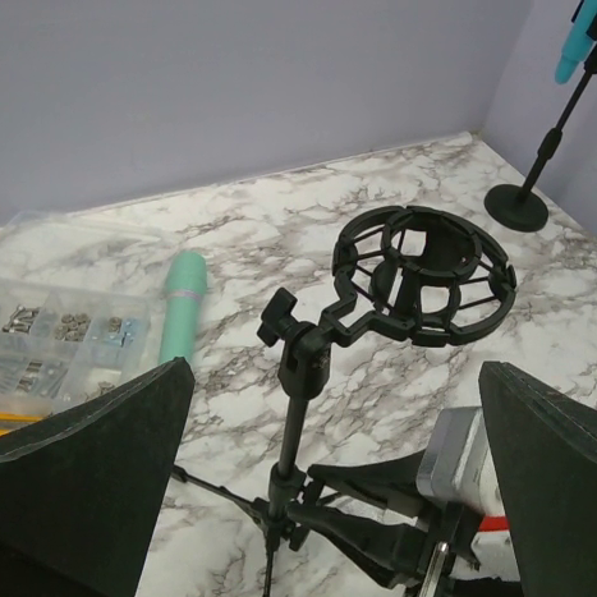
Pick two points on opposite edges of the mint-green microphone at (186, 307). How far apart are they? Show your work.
Real size ≈ 3.3 cm
Edges: (168, 306), (200, 309)
Size in the image = √((200 − 168)² + (309 − 306)²) = 32 px
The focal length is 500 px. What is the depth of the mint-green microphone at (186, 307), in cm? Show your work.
Depth = focal length × real size / size in the image = 500 × 3.3 / 32 = 51.6 cm
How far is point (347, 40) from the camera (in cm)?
69.5
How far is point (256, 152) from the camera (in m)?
0.75
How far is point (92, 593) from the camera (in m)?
0.09
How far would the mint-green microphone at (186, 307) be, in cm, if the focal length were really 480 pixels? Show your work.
Depth = focal length × real size / size in the image = 480 × 3.3 / 32 = 49.5 cm
